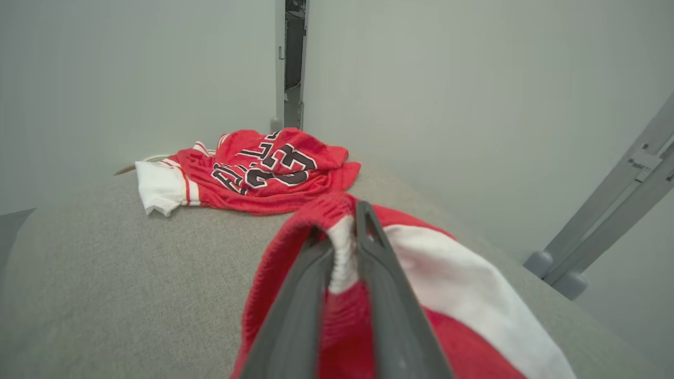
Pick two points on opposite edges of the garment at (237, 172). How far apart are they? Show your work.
Actual span ≈ 31.3 cm
Edges: (138, 176), (359, 168)
Span in the image = √((359 - 138)² + (176 - 168)²) = 221 px
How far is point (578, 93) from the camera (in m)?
0.428
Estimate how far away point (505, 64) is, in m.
0.501
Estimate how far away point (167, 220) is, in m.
0.298
